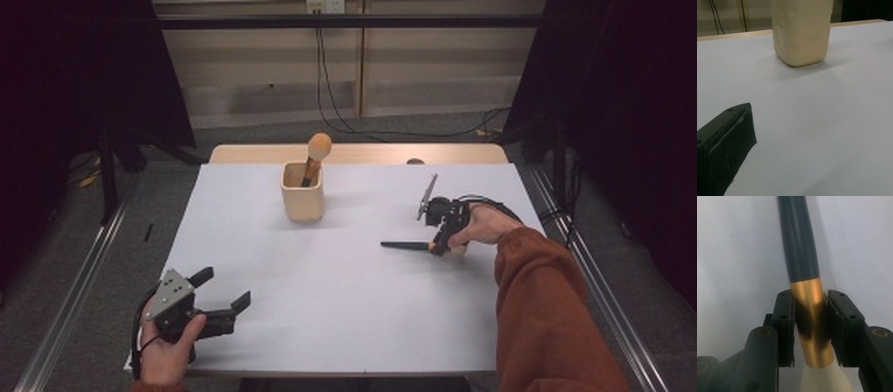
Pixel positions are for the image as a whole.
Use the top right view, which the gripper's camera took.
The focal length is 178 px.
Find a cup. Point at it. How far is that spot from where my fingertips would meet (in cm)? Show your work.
Where the fingertips would meet: pixel (833, 109), depth ~ 11.4 cm
Cup: pixel (802, 31), depth ~ 26.8 cm
Ahead = object depth - fingertip depth = 26.8 - 11.4 = 15.4 cm
Right of the fingertips ~ -3.3 cm
Down from the fingertips ~ -10.8 cm
Distance = sqrt(ahead**2 + right**2 + down**2) = sqrt(15.4**2 + (-3.3)**2 + (-10.8)**2) = 19.1 cm
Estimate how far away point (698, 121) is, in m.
0.194
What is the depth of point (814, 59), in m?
0.312
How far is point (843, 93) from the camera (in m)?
0.260
